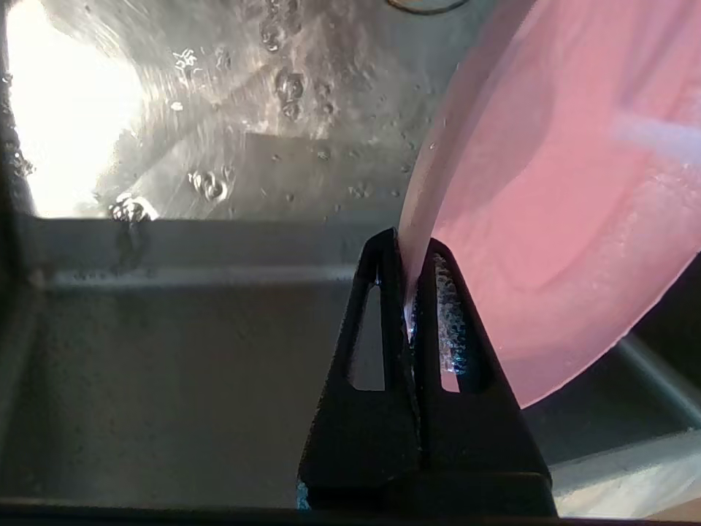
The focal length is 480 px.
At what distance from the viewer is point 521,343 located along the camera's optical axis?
19.0 centimetres

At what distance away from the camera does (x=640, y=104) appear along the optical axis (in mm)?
165

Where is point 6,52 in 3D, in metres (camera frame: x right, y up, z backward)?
(-0.171, 0.105, -0.236)

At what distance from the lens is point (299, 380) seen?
0.312 metres

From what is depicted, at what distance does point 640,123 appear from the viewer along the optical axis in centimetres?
17.0

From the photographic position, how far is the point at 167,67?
26.7 cm

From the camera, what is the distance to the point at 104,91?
0.262m

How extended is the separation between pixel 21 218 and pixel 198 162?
0.354 feet

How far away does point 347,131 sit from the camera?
1.092 ft

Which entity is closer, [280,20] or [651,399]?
[280,20]

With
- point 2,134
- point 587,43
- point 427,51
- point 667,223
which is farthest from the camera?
point 427,51

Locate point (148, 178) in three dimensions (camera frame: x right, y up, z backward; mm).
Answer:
(-127, 53, -298)

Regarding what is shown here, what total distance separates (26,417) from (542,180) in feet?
0.887

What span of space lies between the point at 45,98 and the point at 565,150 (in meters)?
0.258

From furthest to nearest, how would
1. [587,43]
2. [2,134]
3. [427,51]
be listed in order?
[427,51] → [2,134] → [587,43]

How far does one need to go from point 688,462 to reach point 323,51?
1.360ft

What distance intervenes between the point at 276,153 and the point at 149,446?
19.4cm

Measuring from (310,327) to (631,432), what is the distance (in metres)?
0.257

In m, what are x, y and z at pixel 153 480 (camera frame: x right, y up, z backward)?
(-0.101, -0.111, -0.240)

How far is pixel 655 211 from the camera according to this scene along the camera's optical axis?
195 mm

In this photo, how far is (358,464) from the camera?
0.234 feet

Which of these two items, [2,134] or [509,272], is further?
[2,134]

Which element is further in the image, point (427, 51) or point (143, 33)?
point (427, 51)
